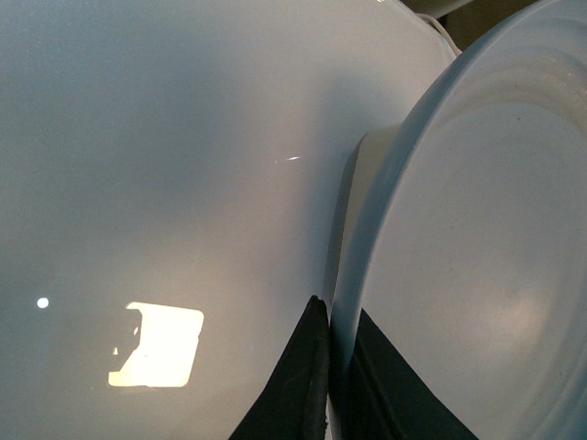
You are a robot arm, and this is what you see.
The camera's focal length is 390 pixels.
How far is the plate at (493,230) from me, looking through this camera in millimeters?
143 mm.
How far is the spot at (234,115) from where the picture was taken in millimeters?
403 mm.
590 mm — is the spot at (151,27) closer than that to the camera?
Yes.
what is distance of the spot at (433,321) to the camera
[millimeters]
131 mm.
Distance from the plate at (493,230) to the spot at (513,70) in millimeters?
55 mm.
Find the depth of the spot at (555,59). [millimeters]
133 mm.
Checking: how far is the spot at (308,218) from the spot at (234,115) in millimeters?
137 mm.
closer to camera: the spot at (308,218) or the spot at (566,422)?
The spot at (566,422).
